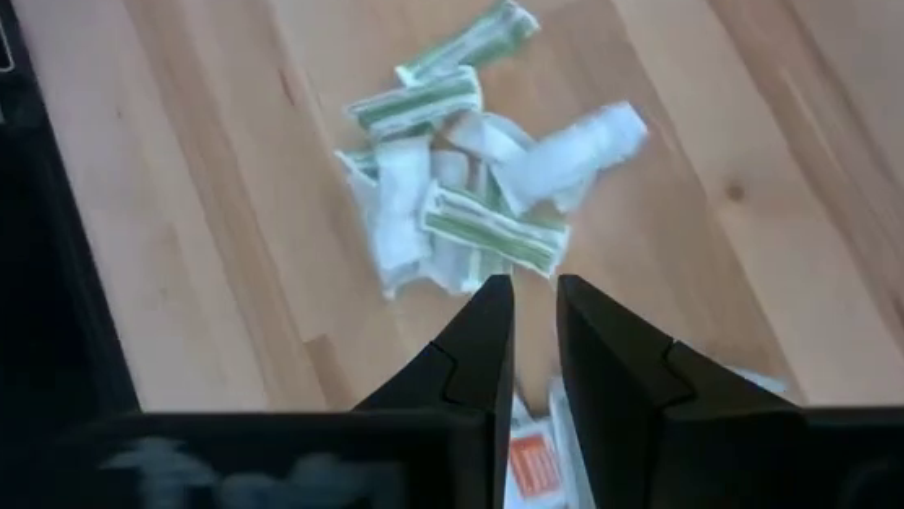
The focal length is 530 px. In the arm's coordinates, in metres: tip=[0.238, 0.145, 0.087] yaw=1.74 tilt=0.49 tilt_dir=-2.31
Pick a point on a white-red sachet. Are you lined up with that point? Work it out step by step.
White-red sachet: at (530, 452)
Where the gripper would land: (603, 268)
Gap right in the picture ~ -0.026 m
Gap up in the picture ~ -0.068 m
Picture right, in the arm's axes = (cos(yaw), sin(yaw)) = (cos(1.74), sin(1.74)) = (-0.168, 0.986)
Picture up, in the arm's axes = (-sin(yaw), cos(yaw)) = (-0.986, -0.168)
Move = gap right * picture right + gap up * picture up = -0.026 * (-0.168, 0.986) + (-0.068) * (-0.986, -0.168) = (0.071, -0.014) m
New position = tip + move = (0.238, 0.145) + (0.071, -0.014) = (0.309, 0.131) m
Length of the move = sqrt(0.071**2 + (-0.014)**2) = 0.072 m
Lined up (within 0.02 m)? 0.072 >= 0.02, so no
